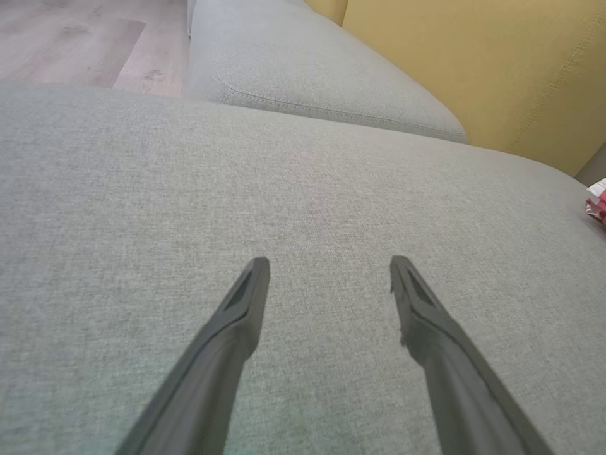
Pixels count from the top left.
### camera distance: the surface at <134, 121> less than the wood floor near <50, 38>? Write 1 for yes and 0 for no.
1

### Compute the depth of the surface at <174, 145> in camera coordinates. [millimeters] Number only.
228

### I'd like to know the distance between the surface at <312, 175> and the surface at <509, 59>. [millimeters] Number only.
654

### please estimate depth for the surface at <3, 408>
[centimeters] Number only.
9.7

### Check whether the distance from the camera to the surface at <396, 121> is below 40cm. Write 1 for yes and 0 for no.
0

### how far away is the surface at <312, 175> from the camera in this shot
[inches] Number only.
9.3

